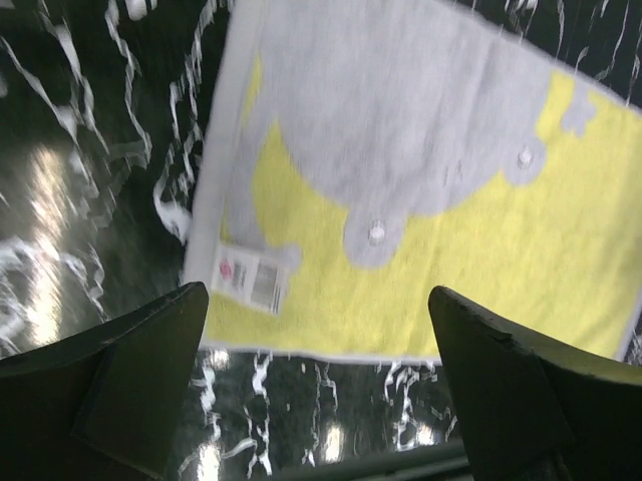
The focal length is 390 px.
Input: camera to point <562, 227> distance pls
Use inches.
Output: Estimated at 13.5in.
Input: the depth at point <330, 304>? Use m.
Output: The depth is 0.265m.
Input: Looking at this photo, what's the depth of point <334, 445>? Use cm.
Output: Roughly 29.6cm.
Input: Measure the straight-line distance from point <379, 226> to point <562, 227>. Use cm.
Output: approx 18.7cm
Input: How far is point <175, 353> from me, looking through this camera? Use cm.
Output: It's roughly 11.8cm from the lens.
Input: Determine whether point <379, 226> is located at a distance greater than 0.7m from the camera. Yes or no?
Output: no
